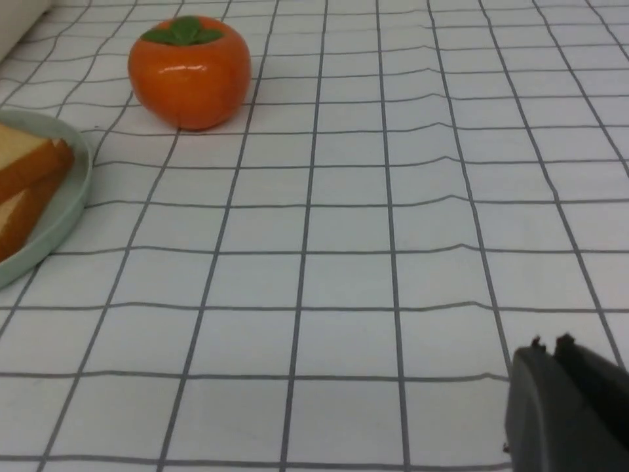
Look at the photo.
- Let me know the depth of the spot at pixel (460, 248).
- Somewhere near 316 millimetres.
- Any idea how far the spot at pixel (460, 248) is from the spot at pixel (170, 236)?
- roughly 161 millimetres
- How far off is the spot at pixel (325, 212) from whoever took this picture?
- Approximately 345 millimetres.
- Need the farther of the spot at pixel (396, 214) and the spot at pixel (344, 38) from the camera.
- Probably the spot at pixel (344, 38).
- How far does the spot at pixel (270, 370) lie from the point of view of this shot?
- Maybe 265 millimetres.
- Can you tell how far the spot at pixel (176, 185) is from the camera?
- About 374 millimetres from the camera.
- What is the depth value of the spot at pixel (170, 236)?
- 337 millimetres, roughly.
